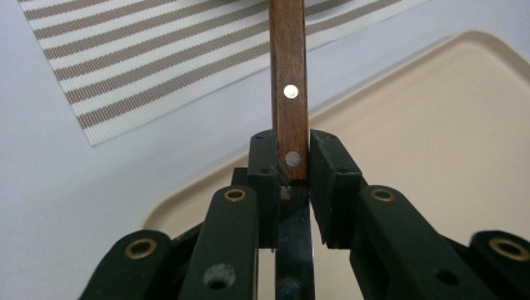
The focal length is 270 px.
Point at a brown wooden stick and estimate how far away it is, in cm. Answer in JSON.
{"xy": [295, 115], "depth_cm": 10.0}
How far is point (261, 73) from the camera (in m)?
0.225
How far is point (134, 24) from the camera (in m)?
0.227
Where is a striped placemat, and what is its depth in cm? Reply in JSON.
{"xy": [143, 54], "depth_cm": 21.5}
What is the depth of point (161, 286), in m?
0.055
